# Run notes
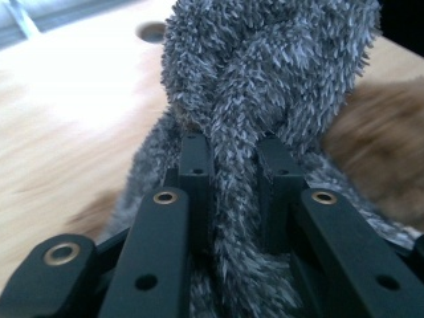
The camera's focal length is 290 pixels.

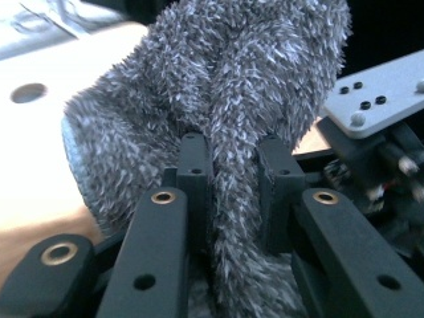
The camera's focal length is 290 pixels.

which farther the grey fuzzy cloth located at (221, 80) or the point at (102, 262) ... The grey fuzzy cloth located at (221, 80)
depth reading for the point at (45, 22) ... 183.2 cm
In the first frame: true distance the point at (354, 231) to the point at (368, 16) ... 8.4 cm
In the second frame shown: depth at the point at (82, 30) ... 177.6 cm
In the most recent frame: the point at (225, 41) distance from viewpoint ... 11.5 cm
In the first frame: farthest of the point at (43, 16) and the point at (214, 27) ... The point at (43, 16)
